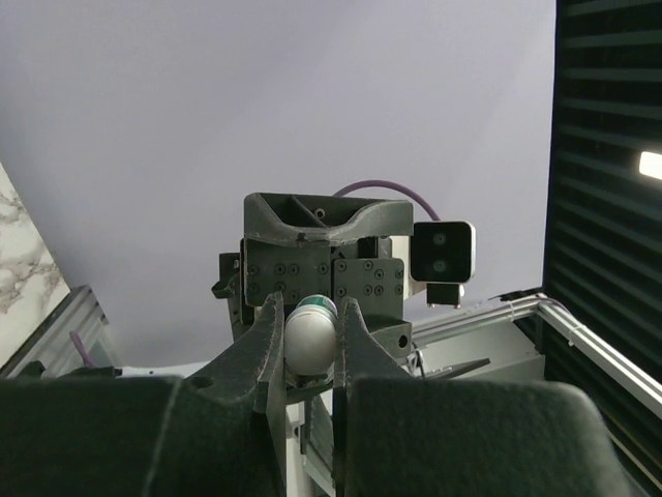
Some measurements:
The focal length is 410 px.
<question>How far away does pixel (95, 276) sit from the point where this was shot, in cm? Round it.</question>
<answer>77 cm</answer>
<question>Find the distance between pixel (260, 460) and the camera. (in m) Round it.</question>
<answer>0.07 m</answer>
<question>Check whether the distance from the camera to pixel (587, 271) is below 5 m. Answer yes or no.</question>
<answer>Yes</answer>
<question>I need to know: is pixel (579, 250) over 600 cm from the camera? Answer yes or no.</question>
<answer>No</answer>
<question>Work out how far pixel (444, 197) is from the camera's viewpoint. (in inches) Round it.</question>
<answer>32 in</answer>
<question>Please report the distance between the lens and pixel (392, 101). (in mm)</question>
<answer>711 mm</answer>
